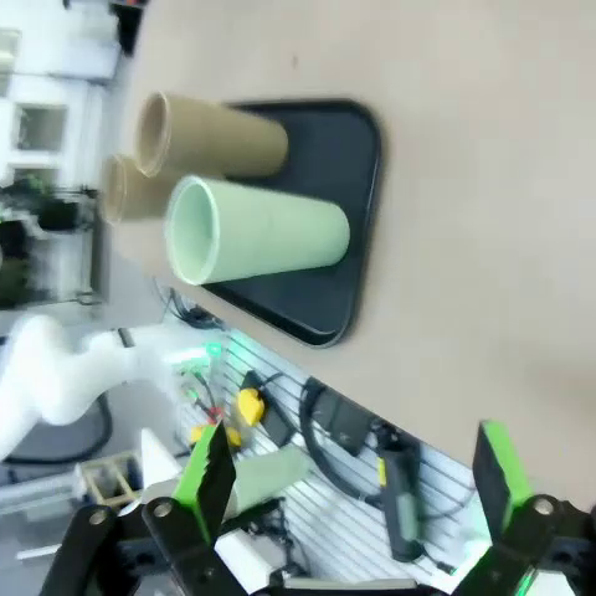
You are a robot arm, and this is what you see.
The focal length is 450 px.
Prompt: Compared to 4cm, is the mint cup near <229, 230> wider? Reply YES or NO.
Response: YES

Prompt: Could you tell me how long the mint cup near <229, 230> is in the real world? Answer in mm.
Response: 176mm.

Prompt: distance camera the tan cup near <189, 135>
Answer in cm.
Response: Roughly 39.6cm from the viewpoint.

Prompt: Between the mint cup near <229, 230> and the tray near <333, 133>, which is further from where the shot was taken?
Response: It would be the tray.

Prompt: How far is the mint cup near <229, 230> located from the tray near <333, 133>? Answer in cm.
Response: I'd say 18.7cm.

